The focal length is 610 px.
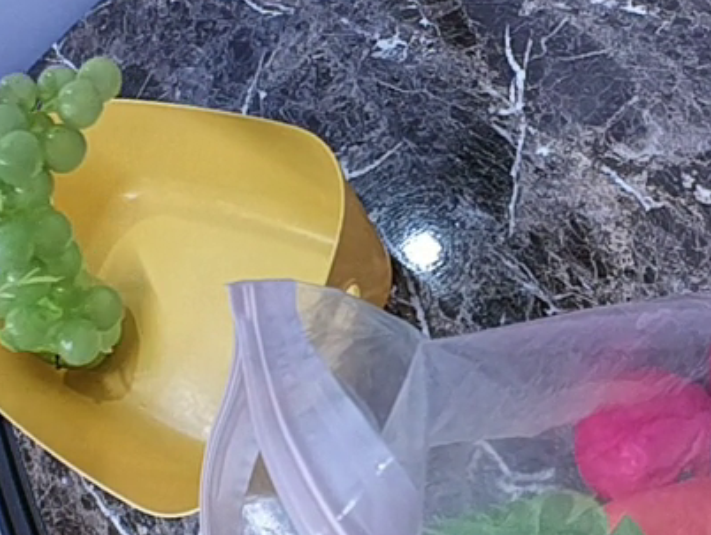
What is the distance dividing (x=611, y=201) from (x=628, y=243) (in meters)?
0.030

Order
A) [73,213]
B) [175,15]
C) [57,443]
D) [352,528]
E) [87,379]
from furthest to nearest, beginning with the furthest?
1. [175,15]
2. [73,213]
3. [87,379]
4. [57,443]
5. [352,528]

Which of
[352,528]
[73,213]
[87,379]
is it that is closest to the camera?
[352,528]

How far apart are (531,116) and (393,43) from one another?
135 millimetres

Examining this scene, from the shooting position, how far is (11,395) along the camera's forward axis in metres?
0.351

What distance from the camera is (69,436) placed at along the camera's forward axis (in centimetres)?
32.9

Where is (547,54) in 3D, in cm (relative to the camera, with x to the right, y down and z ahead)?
(13.6, -15.3, 40.1)

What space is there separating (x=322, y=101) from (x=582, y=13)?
21.1cm

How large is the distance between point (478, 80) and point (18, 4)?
597 mm

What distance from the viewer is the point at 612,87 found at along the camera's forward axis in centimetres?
37.3

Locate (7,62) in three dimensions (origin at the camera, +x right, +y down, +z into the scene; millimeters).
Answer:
(-465, -267, 685)

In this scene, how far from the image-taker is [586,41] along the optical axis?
1.288ft

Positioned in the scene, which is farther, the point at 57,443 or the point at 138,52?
the point at 138,52

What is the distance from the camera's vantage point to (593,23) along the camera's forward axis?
395 millimetres

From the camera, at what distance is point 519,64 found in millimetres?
407

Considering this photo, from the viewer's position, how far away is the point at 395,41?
1.494ft

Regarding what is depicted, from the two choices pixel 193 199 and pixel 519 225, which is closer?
pixel 519 225

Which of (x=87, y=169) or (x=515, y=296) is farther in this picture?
(x=87, y=169)

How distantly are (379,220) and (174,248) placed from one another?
6.55 inches

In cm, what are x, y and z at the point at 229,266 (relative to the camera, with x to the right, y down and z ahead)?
(-9.1, 0.0, 43.2)

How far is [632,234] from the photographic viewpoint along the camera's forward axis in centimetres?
33.7

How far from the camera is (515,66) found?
1.335 ft

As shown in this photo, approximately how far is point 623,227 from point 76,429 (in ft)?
1.189
